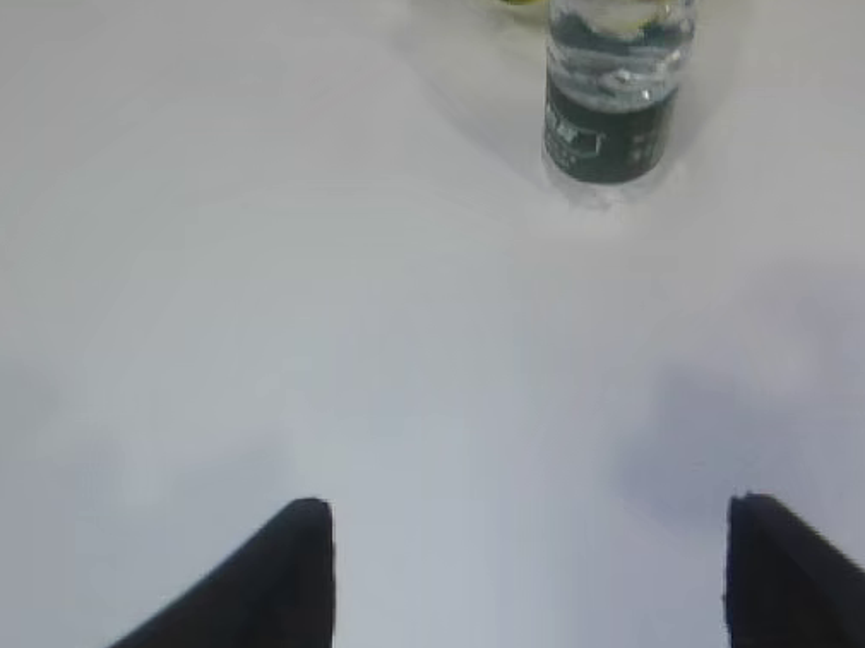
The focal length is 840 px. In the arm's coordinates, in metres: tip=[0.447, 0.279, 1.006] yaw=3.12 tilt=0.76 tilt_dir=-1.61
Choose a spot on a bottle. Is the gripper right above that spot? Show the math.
Bottle: pixel (617, 71)
Spot straight below the gripper: (510, 636)
Error right in the picture ~ 0.039 m
Error up in the picture ~ 0.203 m
Picture right, in the arm's axes = (cos(yaw), sin(yaw)) = (cos(3.12), sin(3.12)) = (-1.000, 0.022)
Picture up, in the arm's axes = (-sin(yaw), cos(yaw)) = (-0.022, -1.000)
Move = error right * picture right + error up * picture up = 0.039 * (-1.000, 0.022) + 0.203 * (-0.022, -1.000) = (-0.043, -0.202) m
Target = tip + move = (0.447, 0.279) + (-0.043, -0.202) = (0.404, 0.077) m
Length of the move = sqrt((-0.043)**2 + (-0.202)**2) = 0.207 m
Lined up (within 0.02 m)? 0.207 >= 0.02, so no
